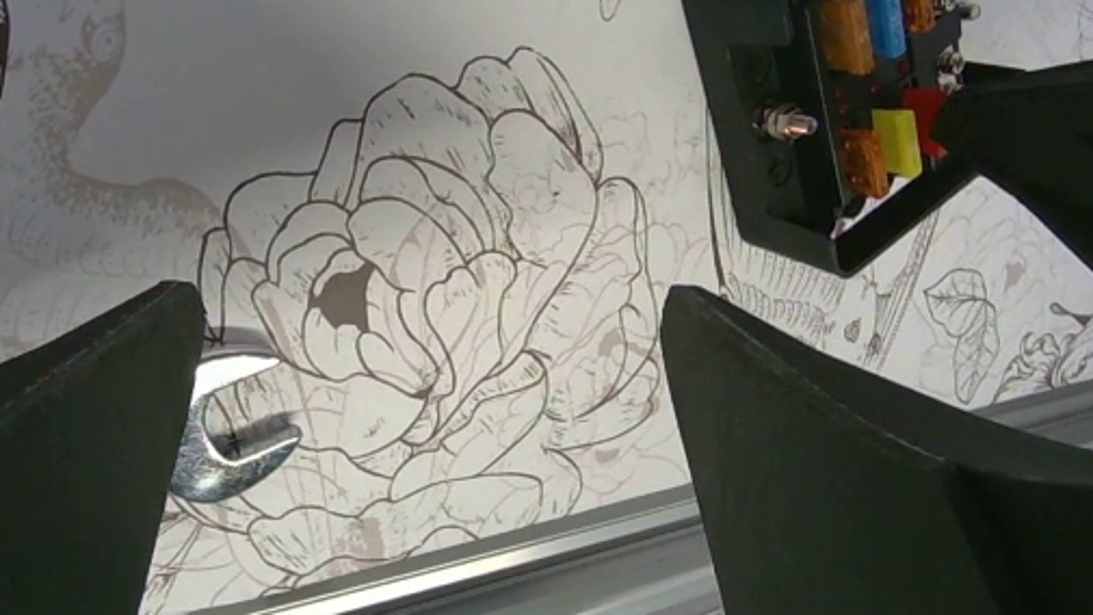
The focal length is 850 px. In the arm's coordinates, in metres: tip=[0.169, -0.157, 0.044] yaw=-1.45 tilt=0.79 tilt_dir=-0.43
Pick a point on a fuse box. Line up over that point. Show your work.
Fuse box: pixel (823, 27)
Where the gripper would land: (320, 242)
Offset right in the picture ≈ 0.122 m
Offset up in the picture ≈ 0.045 m
Picture right, in the arm's axes = (cos(yaw), sin(yaw)) = (cos(-1.45), sin(-1.45)) = (0.121, -0.993)
Picture up, in the arm's axes = (-sin(yaw), cos(yaw)) = (0.993, 0.121)
Move = offset right × picture right + offset up × picture up = 0.122 × (0.121, -0.993) + 0.045 × (0.993, 0.121) = (0.059, -0.116) m
New position = tip + move = (0.169, -0.157) + (0.059, -0.116) = (0.228, -0.273) m
Distance to move = √(0.059² + (-0.116)²) = 0.130 m
Lined up before the move (within 0.02 m)? 0.130 ≥ 0.02, so no
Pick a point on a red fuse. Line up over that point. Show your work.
Red fuse: pixel (925, 102)
Where the gripper would land: (320, 242)
Offset right in the picture ≈ 0.155 m
Offset up in the picture ≈ 0.025 m
Picture right, in the arm's axes = (cos(yaw), sin(yaw)) = (cos(-1.45), sin(-1.45)) = (0.121, -0.993)
Picture up, in the arm's axes = (-sin(yaw), cos(yaw)) = (0.993, 0.121)
Move = offset right × picture right + offset up × picture up = 0.155 × (0.121, -0.993) + 0.025 × (0.993, 0.121) = (0.044, -0.151) m
New position = tip + move = (0.169, -0.157) + (0.044, -0.151) = (0.213, -0.308) m
Distance to move = √(0.044² + (-0.151)²) = 0.157 m
Lined up before the move (within 0.02 m)? 0.157 ≥ 0.02, so no
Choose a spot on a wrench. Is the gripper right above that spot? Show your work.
Wrench: pixel (204, 475)
Where the gripper would land: (320, 242)
Offset right in the picture ≈ -0.029 m
Offset up in the picture ≈ -0.046 m
Picture right, in the arm's axes = (cos(yaw), sin(yaw)) = (cos(-1.45), sin(-1.45)) = (0.121, -0.993)
Picture up, in the arm's axes = (-sin(yaw), cos(yaw)) = (0.993, 0.121)
Move = offset right × picture right + offset up × picture up = -0.029 × (0.121, -0.993) + (-0.046) × (0.993, 0.121) = (-0.049, 0.023) m
New position = tip + move = (0.169, -0.157) + (-0.049, 0.023) = (0.120, -0.134) m
Distance to move = √((-0.049)² + 0.023²) = 0.054 m
Lined up (within 0.02 m)? 0.054 ≥ 0.02, so no
